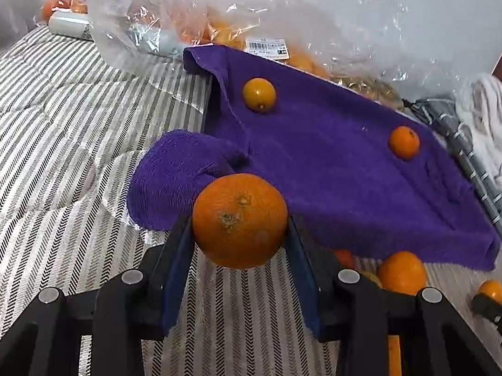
Q: Depth to the white towel, please. Give it in centimeters. Roughly is fine. Number only.
A: 37
Q: Before I pick it up, is the smooth oval orange fruit at x=240, y=216 wider than 9cm?
A: No
Q: Can you estimate how far the smooth oval orange fruit at x=240, y=216 is from the white towel at x=483, y=110, in centimeters? Roughly is fine. Number only.
A: 51
Q: So how far away from us is the smooth oval orange fruit at x=240, y=216 in this picture, in centimeters? Roughly is fine. Number only.
A: 10
